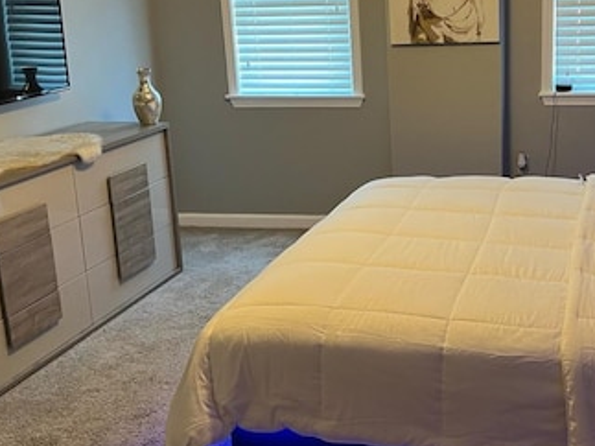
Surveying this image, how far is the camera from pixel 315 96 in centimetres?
525

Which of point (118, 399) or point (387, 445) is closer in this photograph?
point (387, 445)

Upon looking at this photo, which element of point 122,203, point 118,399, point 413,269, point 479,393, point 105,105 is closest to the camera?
point 479,393

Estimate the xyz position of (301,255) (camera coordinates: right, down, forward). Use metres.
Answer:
(0.02, 0.11, 2.96)

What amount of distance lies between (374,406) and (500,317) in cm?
43

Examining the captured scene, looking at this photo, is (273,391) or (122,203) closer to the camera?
(273,391)

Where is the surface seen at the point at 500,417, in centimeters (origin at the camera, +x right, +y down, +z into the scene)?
(55, 53, 222)

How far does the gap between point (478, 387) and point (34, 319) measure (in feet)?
7.11

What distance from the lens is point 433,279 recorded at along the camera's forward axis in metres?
2.61

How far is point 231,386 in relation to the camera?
2.49m

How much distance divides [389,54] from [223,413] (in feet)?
9.47

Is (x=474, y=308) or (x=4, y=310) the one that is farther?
(x=4, y=310)

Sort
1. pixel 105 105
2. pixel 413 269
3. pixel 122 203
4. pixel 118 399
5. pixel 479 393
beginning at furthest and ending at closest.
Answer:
pixel 105 105 > pixel 122 203 > pixel 118 399 > pixel 413 269 > pixel 479 393

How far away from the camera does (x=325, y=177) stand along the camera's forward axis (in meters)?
5.36

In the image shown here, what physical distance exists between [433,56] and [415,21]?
23 centimetres

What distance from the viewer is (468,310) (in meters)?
2.37

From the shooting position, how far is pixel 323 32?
5.16 m

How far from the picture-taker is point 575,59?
184 inches

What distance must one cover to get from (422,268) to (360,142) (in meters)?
2.59

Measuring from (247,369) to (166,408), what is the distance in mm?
975

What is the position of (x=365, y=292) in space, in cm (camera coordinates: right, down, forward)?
(21, 21, 254)

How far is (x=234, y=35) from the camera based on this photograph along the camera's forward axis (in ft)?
17.5

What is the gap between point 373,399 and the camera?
234 centimetres
